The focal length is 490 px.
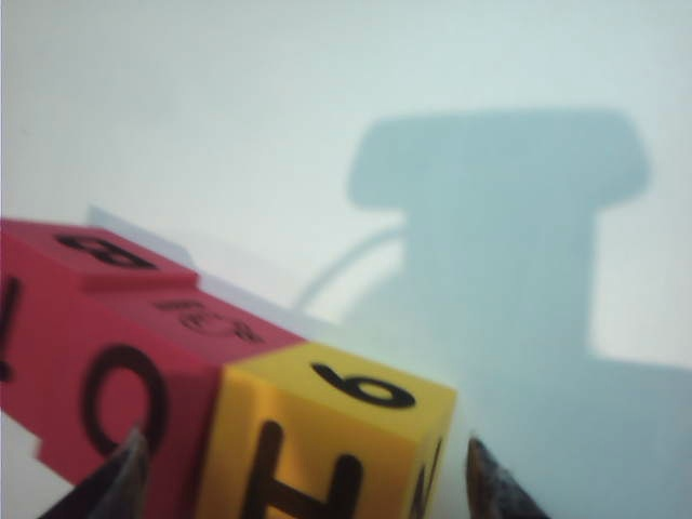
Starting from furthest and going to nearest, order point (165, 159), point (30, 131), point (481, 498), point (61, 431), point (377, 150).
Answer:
point (30, 131) → point (165, 159) → point (377, 150) → point (61, 431) → point (481, 498)

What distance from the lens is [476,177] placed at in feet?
0.46

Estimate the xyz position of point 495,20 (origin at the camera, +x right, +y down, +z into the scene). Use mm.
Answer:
(40, -67, 139)

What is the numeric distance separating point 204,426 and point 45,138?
15.1 centimetres

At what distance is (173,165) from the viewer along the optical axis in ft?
0.58

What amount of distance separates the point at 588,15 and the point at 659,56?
0.069ft

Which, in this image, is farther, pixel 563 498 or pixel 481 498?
pixel 563 498

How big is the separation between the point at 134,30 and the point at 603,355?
19.0cm

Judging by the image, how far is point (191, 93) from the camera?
17.4 cm

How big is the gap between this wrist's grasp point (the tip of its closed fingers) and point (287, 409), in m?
0.01

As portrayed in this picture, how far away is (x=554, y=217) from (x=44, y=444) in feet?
0.49

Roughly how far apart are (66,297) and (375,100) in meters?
0.10

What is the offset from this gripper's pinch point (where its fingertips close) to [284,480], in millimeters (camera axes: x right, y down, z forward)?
(-5, 9, 6)

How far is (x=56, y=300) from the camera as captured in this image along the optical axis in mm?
129

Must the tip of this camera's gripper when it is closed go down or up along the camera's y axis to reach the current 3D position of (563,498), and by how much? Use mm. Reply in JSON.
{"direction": "down", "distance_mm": 28}

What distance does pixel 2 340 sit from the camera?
135mm

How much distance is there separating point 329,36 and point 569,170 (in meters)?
0.08

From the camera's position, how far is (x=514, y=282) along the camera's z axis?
138 millimetres

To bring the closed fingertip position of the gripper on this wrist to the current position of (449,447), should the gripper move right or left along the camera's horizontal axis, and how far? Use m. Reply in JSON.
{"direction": "right", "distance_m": 0.037}

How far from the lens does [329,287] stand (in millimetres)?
157

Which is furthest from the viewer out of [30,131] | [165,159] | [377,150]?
[30,131]

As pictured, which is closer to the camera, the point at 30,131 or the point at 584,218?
the point at 584,218

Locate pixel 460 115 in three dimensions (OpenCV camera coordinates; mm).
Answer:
(31, -41, 143)

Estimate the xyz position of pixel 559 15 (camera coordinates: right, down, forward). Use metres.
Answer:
(0.056, -0.066, 0.134)

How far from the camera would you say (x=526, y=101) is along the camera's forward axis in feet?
0.45

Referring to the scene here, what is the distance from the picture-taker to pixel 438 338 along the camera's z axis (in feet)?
0.48
